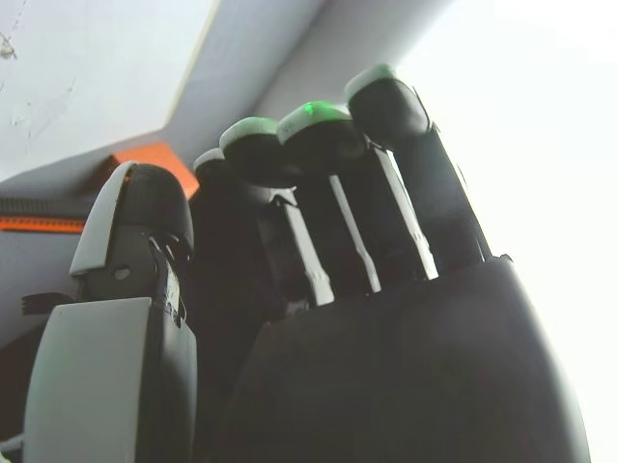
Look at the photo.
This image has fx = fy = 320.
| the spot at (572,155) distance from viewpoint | 11.7 inches |
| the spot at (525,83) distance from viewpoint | 11.0 inches |
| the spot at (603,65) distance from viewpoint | 10.0 inches |
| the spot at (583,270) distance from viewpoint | 13.7 inches |
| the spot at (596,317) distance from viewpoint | 14.5 inches |
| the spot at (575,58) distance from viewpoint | 10.1 inches |
